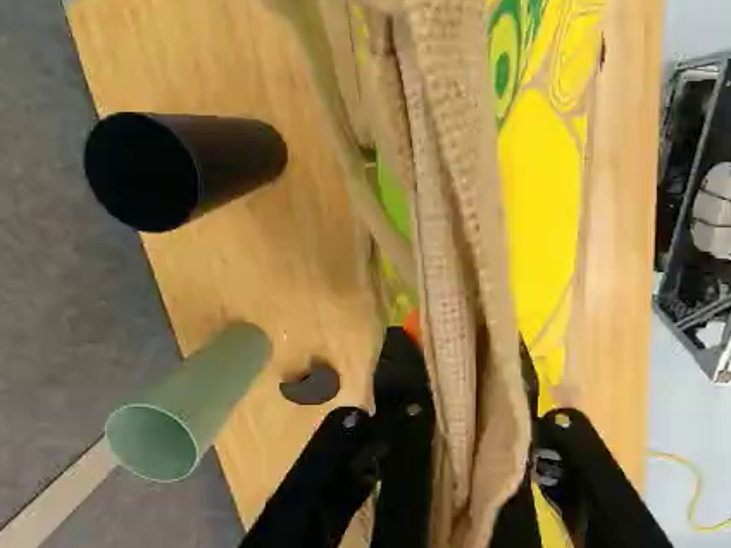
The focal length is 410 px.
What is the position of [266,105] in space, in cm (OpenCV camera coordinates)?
(-10.2, -18.3, 46.7)

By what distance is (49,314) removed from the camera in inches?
20.04

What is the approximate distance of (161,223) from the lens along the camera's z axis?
0.364 m

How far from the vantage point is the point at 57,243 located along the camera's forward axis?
52.0 cm

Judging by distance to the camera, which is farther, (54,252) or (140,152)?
(54,252)

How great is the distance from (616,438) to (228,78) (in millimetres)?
641

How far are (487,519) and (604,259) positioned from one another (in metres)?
0.420

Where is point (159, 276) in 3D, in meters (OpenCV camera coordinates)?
(-0.249, 0.000, 0.586)

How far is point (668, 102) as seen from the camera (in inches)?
32.99

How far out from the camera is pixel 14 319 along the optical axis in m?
0.478

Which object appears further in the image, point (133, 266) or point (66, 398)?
point (133, 266)

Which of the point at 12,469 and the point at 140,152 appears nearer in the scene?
the point at 140,152

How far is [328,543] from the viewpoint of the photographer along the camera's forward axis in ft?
0.386

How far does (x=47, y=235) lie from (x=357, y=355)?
1.169 ft

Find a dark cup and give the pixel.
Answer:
(181, 168)

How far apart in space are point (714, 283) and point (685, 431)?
857 mm

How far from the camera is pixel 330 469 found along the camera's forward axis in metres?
0.118

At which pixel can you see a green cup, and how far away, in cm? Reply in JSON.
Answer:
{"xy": [183, 409], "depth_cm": 43.5}

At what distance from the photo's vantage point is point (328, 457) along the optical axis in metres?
0.121
